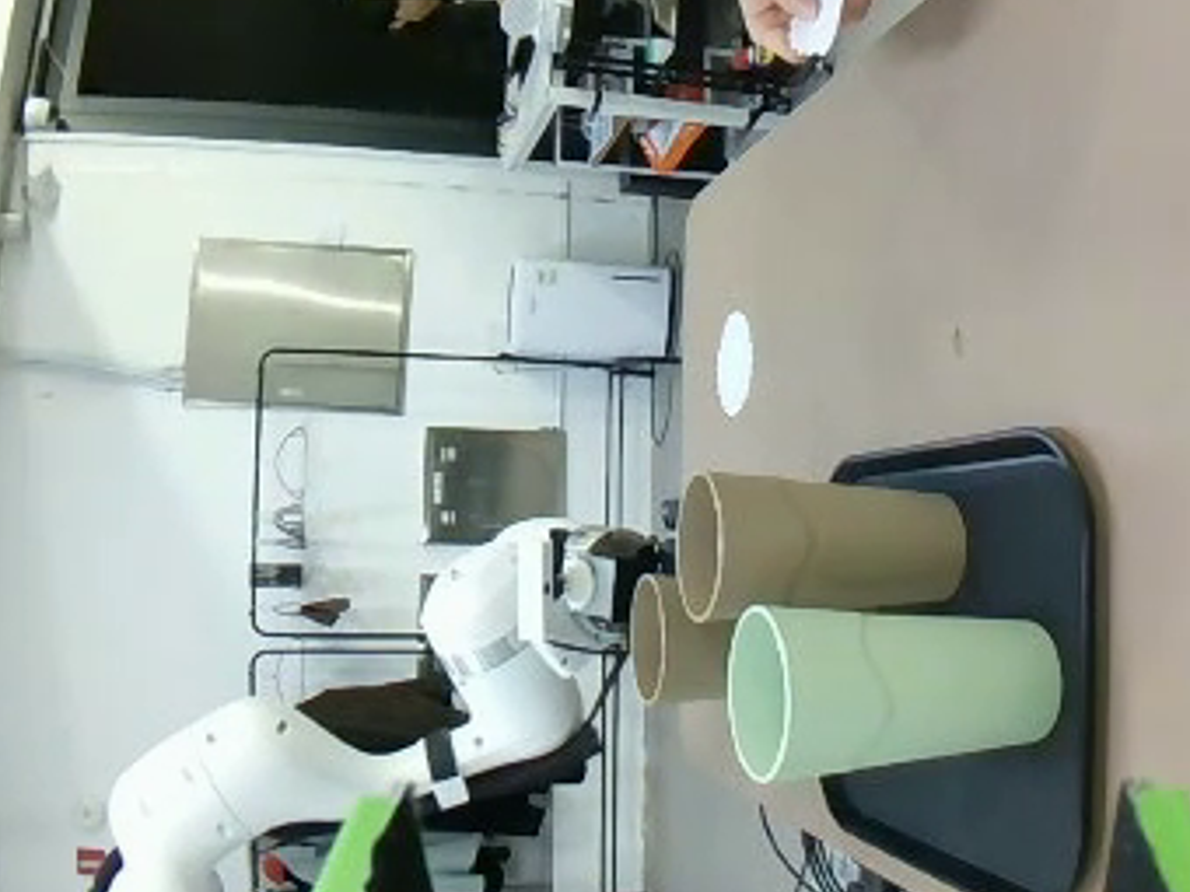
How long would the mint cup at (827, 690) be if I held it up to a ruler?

7 inches.

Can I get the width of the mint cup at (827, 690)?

3 inches.

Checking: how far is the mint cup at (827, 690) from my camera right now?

23 inches.

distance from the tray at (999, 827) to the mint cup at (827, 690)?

7 inches.

